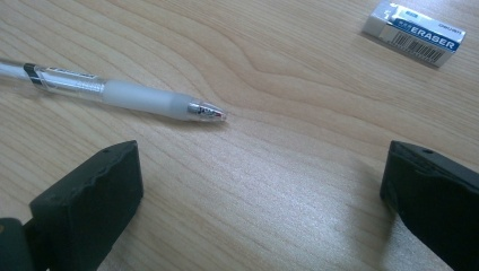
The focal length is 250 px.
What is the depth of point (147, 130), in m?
0.109
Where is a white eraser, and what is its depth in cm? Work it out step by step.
Position in the image: (414, 34)
Edge pixels: (370, 16), (455, 51)
Apparent span = √((455 - 370)² + (51 - 16)²) = 92 px
Real span ≈ 4.2 cm
Distance from the camera = focal length · real span / apparent span = 250 · 4.2 / 92 = 11.4 cm
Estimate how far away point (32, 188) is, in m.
0.098
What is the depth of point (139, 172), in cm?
8.0
